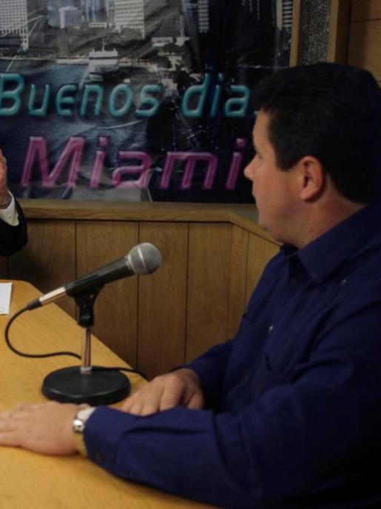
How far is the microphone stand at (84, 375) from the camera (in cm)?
138.4
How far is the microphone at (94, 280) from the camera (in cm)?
128.9
